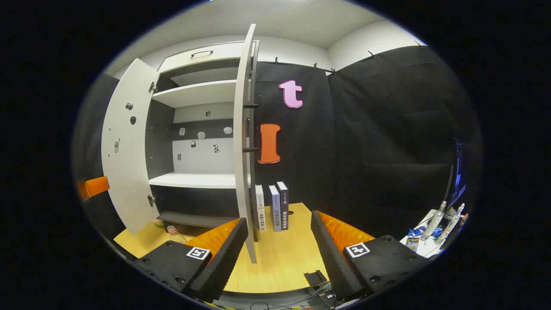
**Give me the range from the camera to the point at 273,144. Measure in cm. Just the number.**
98.6

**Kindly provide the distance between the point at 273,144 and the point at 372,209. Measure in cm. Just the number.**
93.4

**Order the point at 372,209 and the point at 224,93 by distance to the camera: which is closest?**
point at 224,93

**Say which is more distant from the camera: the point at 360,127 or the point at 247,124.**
point at 360,127

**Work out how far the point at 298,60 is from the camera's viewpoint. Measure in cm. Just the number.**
112.0

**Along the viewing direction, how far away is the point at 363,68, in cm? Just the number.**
72.4

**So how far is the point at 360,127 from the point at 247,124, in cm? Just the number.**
85.5

